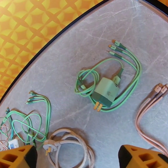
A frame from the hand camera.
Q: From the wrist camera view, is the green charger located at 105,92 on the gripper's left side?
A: No
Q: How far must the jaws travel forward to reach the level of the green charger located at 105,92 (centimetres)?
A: 11.6 cm
